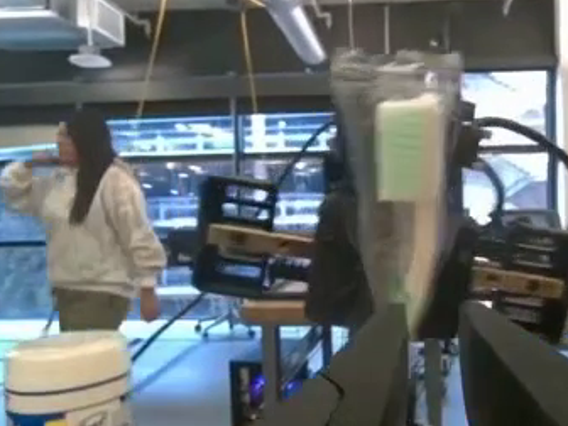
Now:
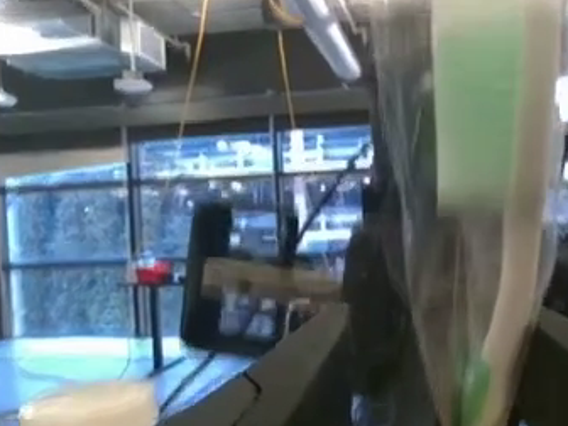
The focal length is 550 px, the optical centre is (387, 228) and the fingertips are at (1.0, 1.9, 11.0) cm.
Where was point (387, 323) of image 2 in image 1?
[348, 271]
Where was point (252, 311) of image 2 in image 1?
[243, 263]
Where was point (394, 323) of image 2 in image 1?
[352, 270]
